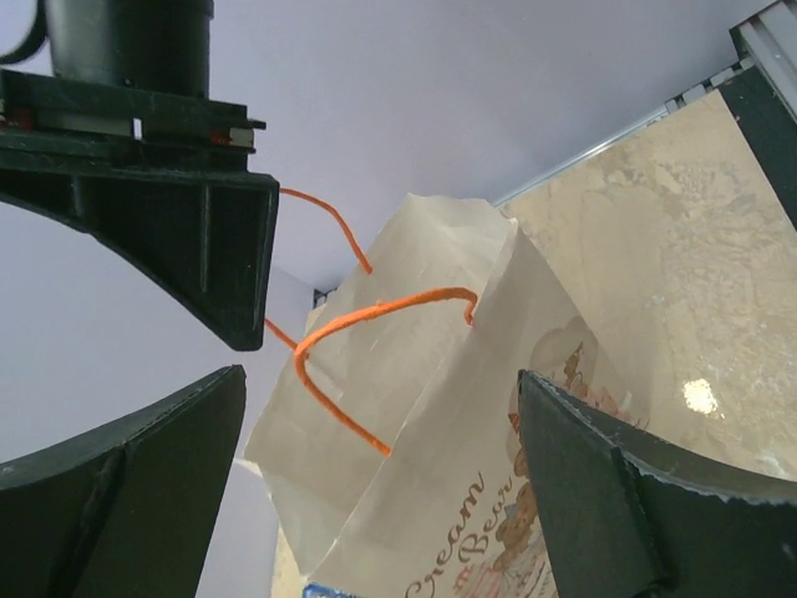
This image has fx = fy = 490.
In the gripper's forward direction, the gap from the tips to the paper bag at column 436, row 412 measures 1.5 inches.
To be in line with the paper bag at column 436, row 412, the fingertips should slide 0.9 inches right.
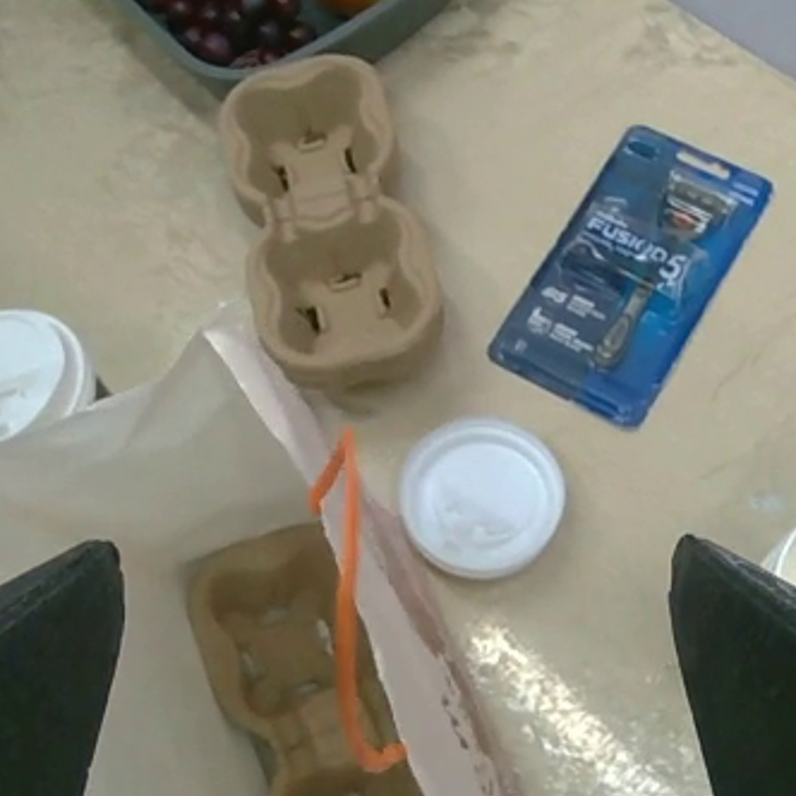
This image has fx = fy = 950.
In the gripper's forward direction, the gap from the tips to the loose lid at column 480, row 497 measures 9.5 inches.
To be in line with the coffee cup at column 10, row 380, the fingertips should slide 7.8 inches left.
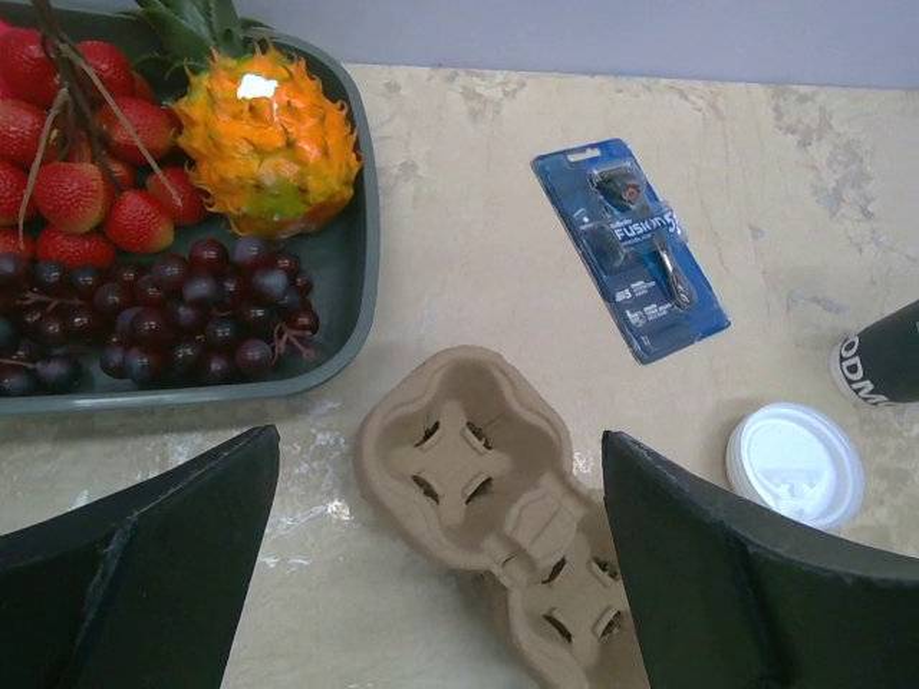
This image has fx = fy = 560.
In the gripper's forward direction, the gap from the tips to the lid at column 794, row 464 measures 5.1 inches.
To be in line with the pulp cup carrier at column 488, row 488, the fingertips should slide 0.8 inches right.
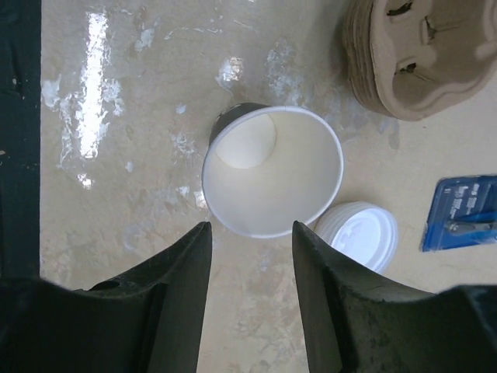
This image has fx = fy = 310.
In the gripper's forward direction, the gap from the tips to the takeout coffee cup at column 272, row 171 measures 4.3 inches.
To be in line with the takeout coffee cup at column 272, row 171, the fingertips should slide 0.7 inches right.
